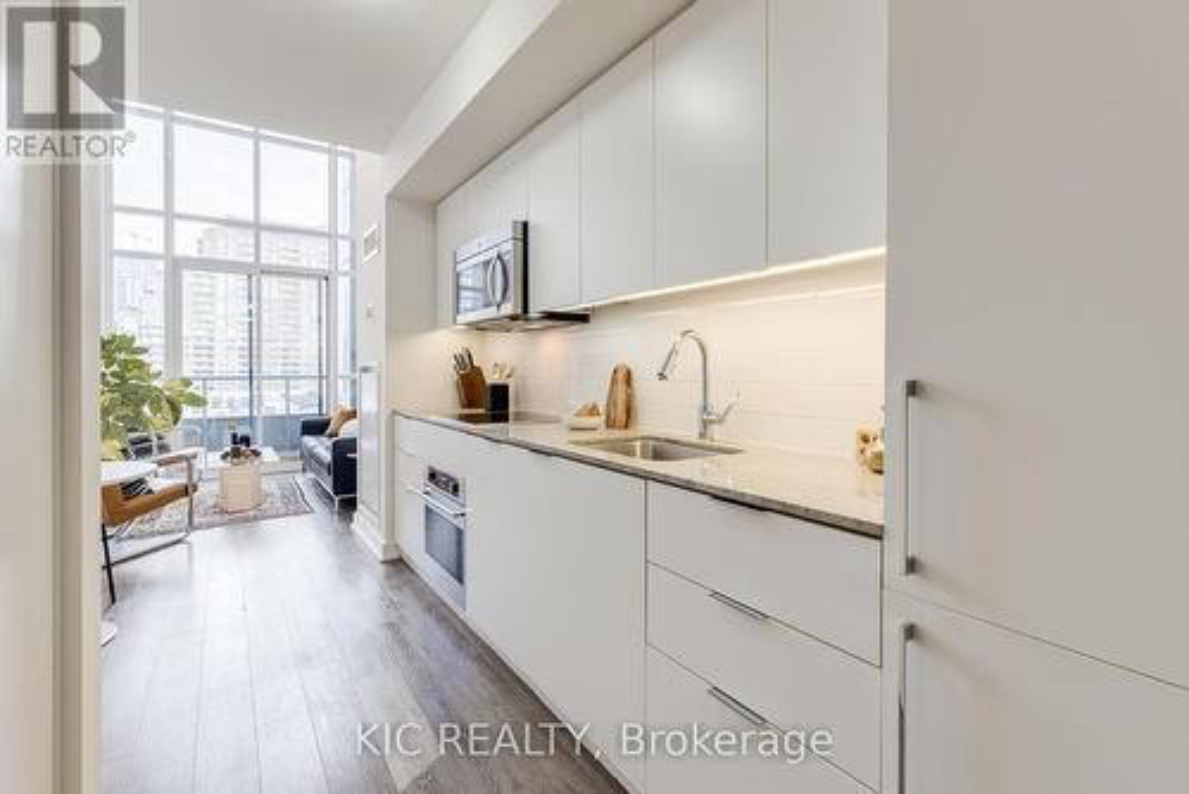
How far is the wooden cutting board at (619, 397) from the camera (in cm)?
257.2
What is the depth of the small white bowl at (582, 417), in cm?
266.1
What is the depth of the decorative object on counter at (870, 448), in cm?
152.6
